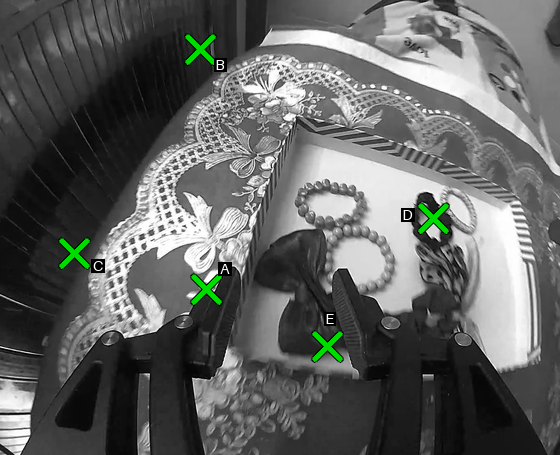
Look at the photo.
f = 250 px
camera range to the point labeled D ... 24.7 cm
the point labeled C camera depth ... 29.9 cm
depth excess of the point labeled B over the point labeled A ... 24.2 cm
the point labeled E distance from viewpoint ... 16.8 cm
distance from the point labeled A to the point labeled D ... 24.3 cm
